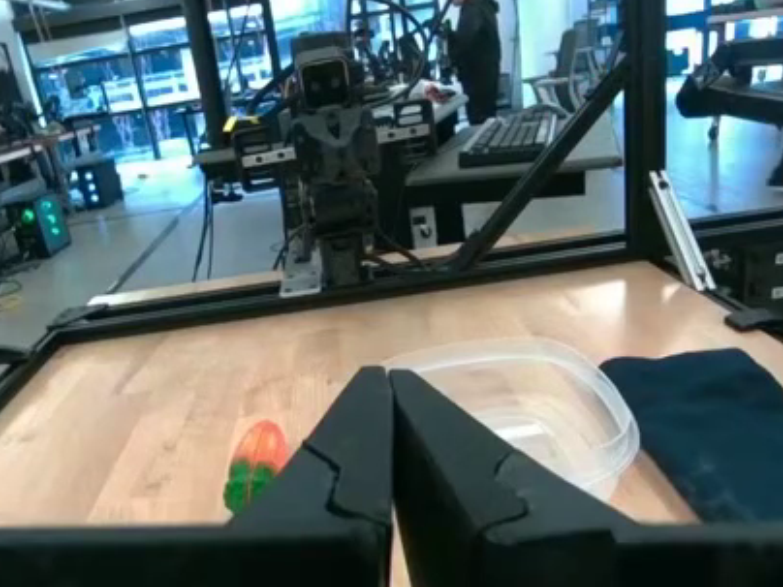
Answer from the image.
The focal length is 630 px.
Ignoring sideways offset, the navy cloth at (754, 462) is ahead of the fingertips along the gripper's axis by 22.4 cm.
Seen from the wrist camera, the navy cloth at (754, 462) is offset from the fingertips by 24.3 cm to the right.
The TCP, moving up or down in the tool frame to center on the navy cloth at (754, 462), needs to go 17.0 cm down.
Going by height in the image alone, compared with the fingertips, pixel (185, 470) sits lower.
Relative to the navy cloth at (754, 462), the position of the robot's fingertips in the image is higher.
